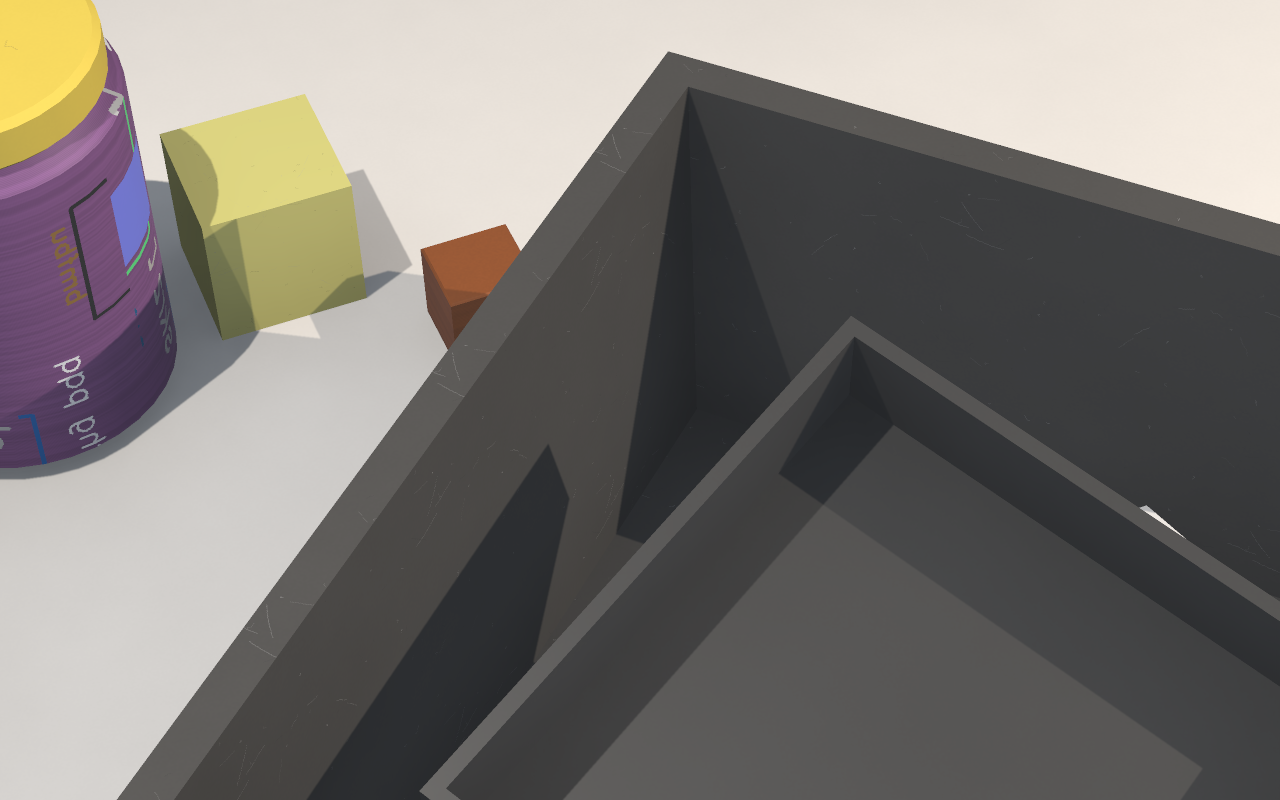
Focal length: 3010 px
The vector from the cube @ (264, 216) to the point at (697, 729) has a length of 24.0cm.
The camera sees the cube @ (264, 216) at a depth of 84.7cm.
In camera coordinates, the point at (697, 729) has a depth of 68.0cm.
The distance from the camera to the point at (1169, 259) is 72.5cm.
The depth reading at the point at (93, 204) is 78.6cm.
